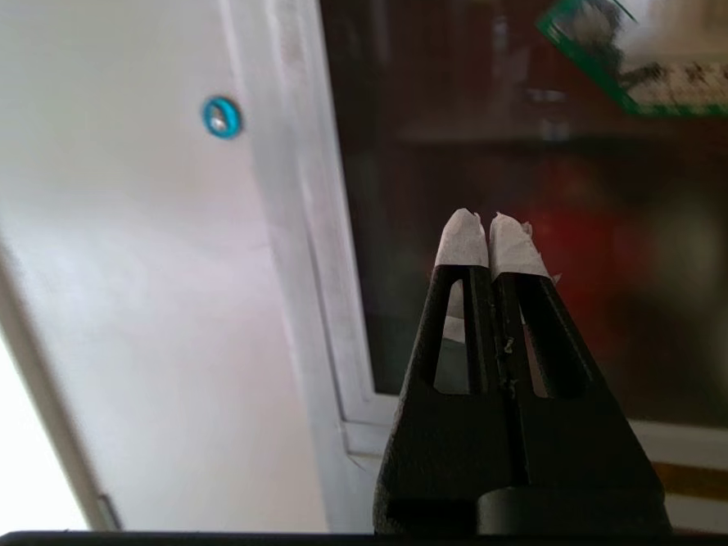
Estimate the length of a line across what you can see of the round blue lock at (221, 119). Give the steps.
Real span ≈ 4.8 cm
Edge pixels: (221, 97), (221, 137)
Span in pixels = 137 - 97 = 40 px
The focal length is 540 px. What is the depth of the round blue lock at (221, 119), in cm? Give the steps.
Distance = focal length * real span / span in pixels = 540 * 4.8 / 40 = 64.8 cm
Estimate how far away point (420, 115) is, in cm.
37.8
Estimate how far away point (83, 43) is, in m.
0.66
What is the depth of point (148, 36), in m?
0.63
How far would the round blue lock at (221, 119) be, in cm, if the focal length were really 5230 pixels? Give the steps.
Distance = focal length * real span / span in pixels = 5230 * 4.8 / 40 = 627.6 cm
